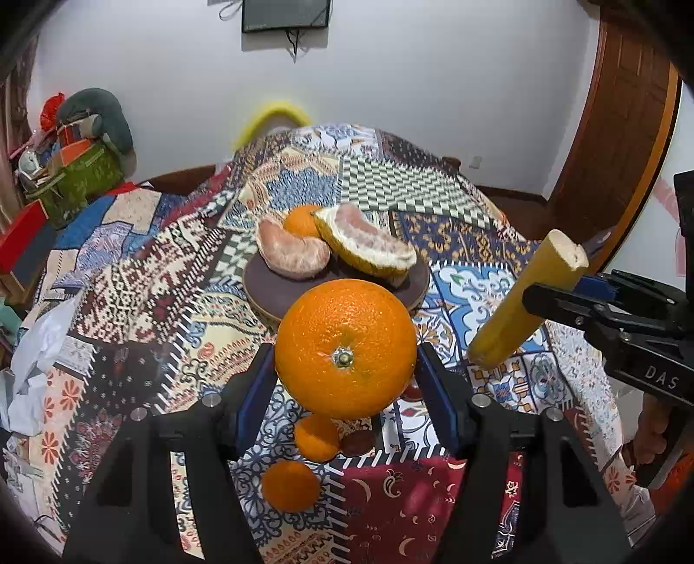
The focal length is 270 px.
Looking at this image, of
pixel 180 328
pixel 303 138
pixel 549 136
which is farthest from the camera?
pixel 549 136

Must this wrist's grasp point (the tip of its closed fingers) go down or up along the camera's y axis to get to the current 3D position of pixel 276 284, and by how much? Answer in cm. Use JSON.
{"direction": "up", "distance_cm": 3.0}

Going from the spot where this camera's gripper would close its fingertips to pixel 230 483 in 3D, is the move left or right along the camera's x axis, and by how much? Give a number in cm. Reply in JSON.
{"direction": "left", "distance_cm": 2.7}

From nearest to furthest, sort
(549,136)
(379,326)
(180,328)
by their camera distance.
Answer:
1. (379,326)
2. (180,328)
3. (549,136)

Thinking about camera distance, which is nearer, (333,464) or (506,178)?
(333,464)

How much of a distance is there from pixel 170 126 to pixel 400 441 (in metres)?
1.593

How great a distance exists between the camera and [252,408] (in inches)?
3.03

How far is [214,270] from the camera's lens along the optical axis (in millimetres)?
270

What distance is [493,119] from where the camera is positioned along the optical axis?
4.190 ft

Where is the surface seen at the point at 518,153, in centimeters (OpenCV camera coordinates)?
(123.7, -91.0, 148.2)

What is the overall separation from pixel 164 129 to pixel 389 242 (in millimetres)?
1485

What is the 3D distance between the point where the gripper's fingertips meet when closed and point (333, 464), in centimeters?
9.9

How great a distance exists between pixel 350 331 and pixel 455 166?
928 mm

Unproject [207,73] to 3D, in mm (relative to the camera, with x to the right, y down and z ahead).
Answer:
(-680, -1002, 870)

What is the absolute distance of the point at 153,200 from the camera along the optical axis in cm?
66.9

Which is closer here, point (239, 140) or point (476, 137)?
point (239, 140)

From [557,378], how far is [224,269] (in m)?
0.386

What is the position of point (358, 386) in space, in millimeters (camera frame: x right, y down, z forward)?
(4, 39, 93)

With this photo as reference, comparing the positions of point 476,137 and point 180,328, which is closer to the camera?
point 180,328

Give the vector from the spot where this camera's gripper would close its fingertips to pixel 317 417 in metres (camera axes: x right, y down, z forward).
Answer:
(-0.020, 0.057, 0.031)

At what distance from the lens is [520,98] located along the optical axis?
1147 mm

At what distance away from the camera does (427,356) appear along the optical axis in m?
0.102

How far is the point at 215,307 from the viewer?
0.742ft

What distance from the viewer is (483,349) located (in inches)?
6.66

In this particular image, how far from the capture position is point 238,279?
0.843 feet

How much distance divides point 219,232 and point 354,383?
301mm

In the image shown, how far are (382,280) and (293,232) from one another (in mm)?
110
